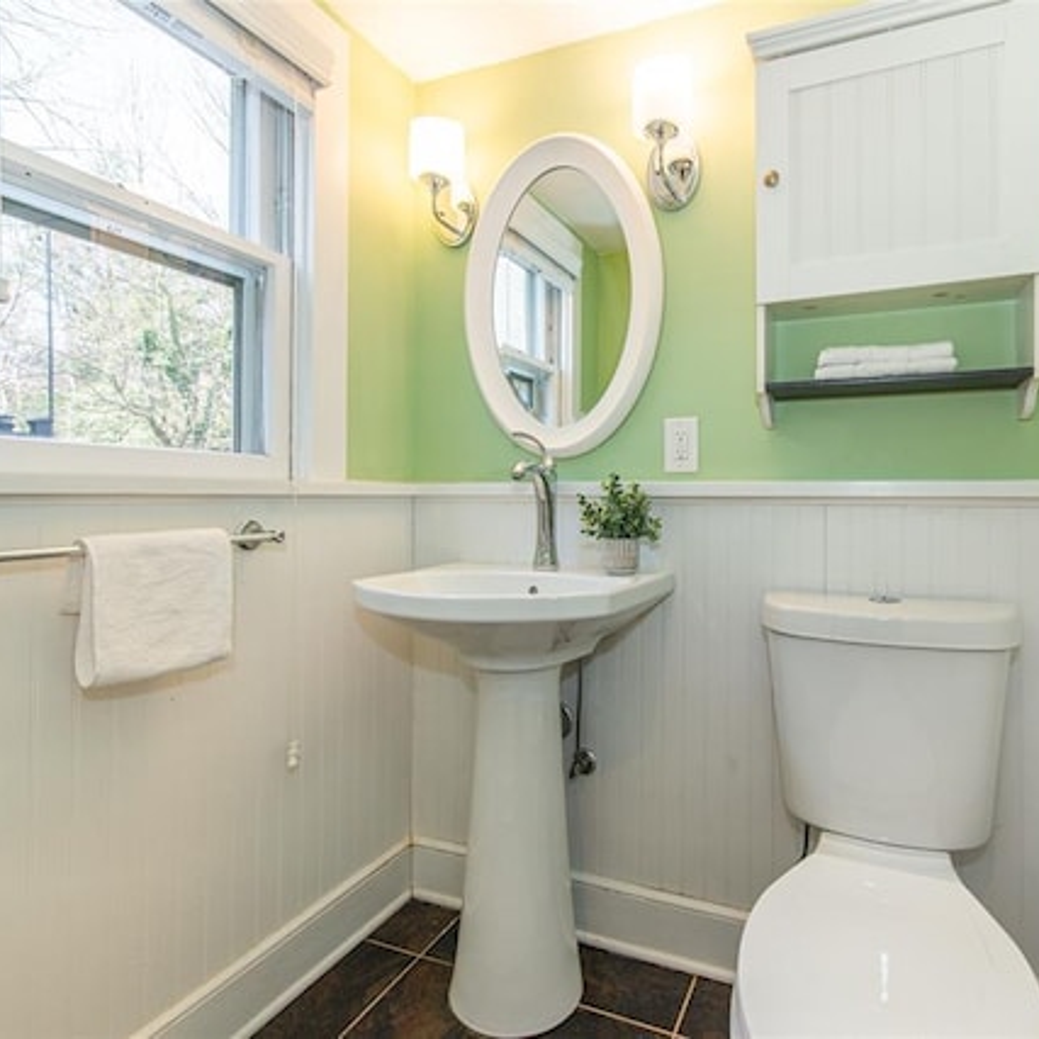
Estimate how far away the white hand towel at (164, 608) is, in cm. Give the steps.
Endpoints: (145, 531), (145, 680)
Actual size ~ 22.2 cm
Apparent size = 680 - 531 = 149 px
Focal length ~ 660 px
Distance = focal length * actual size / apparent size = 660 * 22.2 / 149 = 98.3 cm
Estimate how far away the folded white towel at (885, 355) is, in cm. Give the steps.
Endpoints: (816, 357), (955, 349)
Actual size ~ 25.5 cm
Apparent size = sqrt((955 - 816)**2 + (357 - 349)**2) = 139 px
Distance = focal length * actual size / apparent size = 660 * 25.5 / 139 = 121.1 cm
